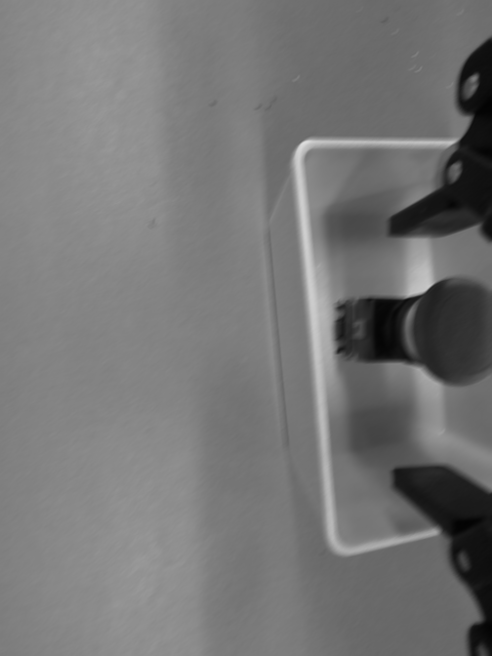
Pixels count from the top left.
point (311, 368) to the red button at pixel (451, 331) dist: 0.05 m.
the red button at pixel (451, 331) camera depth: 0.13 m.
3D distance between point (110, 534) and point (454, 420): 0.18 m.
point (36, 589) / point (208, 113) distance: 0.24 m.
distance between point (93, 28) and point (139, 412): 0.19 m.
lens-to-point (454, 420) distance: 0.21 m.
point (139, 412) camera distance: 0.19 m.
